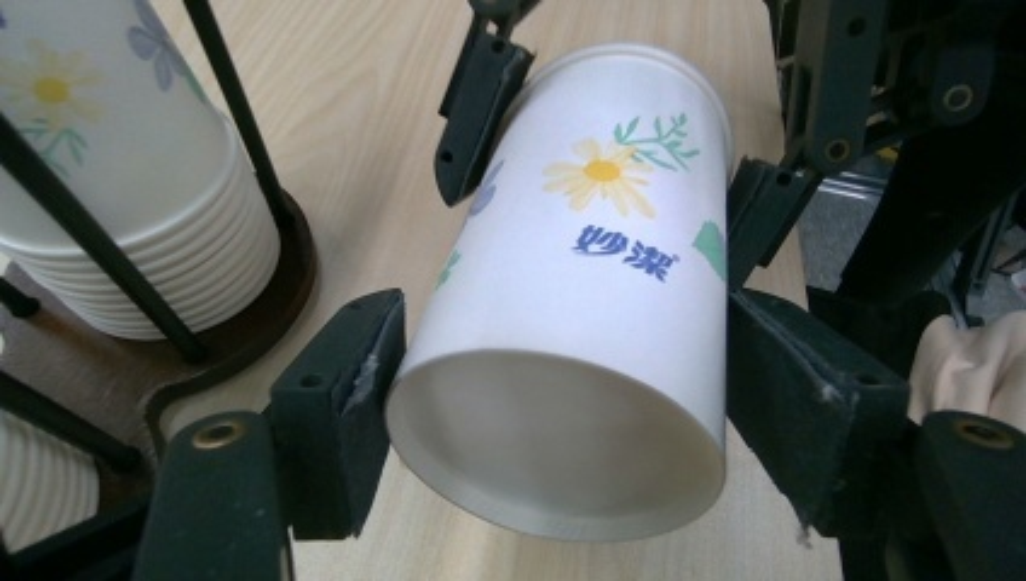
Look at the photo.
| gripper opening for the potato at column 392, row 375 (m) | not in the image |
| cup (x, y) | column 569, row 315 |
